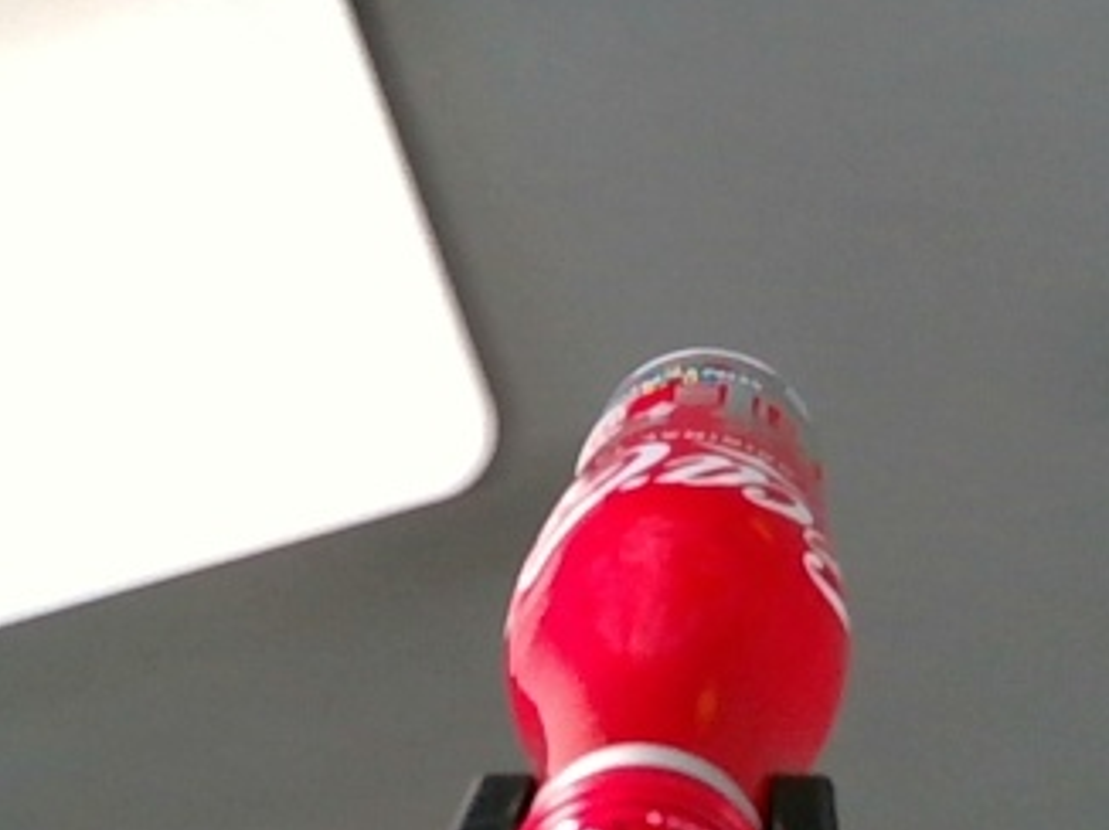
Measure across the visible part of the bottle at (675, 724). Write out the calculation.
Actual span ≈ 4.0 cm
Opposite edges: (516, 720), (832, 728)
Span in the image = √((832 - 516)² + (728 - 720)²) = 316 px
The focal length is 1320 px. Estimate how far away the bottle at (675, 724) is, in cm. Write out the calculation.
Distance = focal length × actual span / span in the image = 1320 × 4.0 / 316 = 16.7 cm
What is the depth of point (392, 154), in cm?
50.2
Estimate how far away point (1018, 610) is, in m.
0.533
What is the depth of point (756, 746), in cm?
15.0
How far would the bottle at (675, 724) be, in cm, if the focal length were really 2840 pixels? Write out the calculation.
Distance = focal length × actual span / span in the image = 2840 × 4.0 / 316 = 35.9 cm
